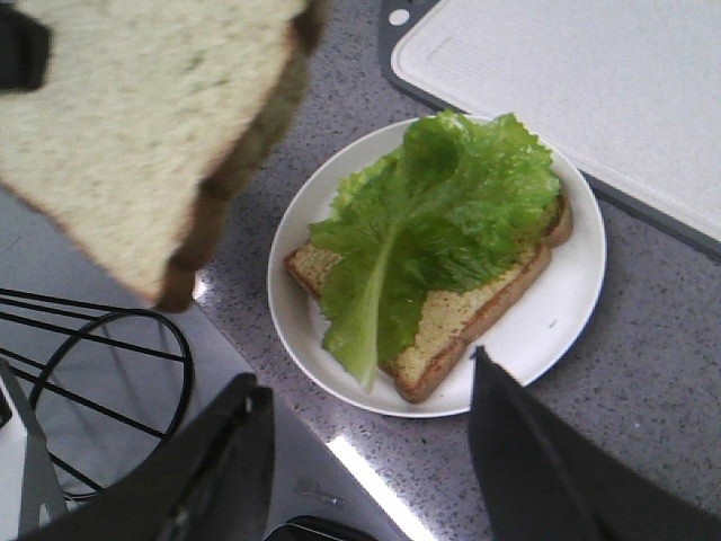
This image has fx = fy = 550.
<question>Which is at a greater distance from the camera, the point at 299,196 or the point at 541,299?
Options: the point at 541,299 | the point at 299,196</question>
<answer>the point at 299,196</answer>
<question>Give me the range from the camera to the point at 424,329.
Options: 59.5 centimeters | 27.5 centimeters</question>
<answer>27.5 centimeters</answer>
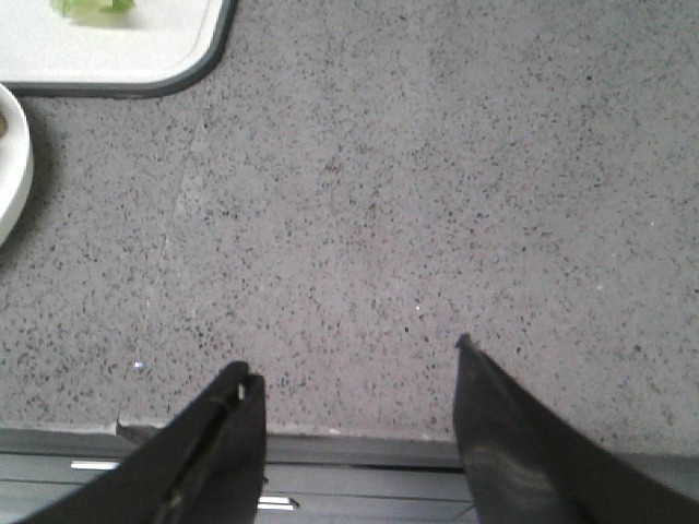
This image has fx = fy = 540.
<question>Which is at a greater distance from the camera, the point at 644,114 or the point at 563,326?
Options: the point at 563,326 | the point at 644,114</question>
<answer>the point at 644,114</answer>
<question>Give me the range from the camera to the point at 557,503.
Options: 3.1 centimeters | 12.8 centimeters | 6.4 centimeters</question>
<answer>6.4 centimeters</answer>
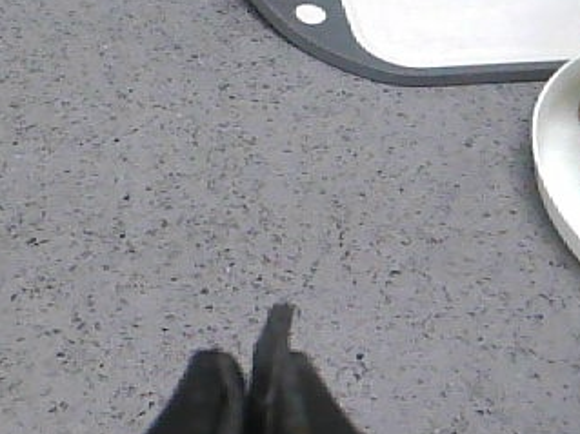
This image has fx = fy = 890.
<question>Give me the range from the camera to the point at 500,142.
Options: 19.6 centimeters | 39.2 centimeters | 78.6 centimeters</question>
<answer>39.2 centimeters</answer>
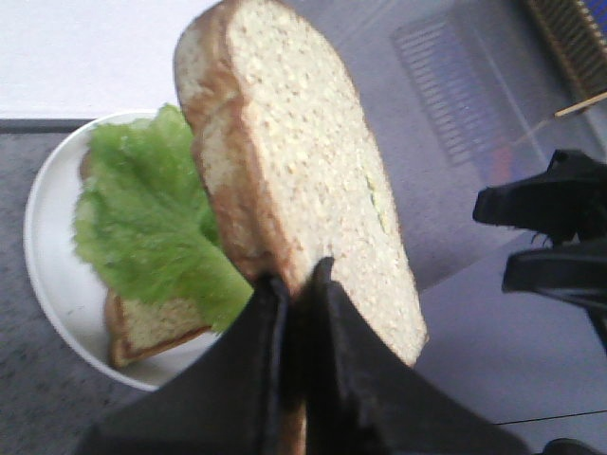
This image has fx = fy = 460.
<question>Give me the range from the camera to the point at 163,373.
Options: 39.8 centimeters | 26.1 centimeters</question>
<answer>26.1 centimeters</answer>
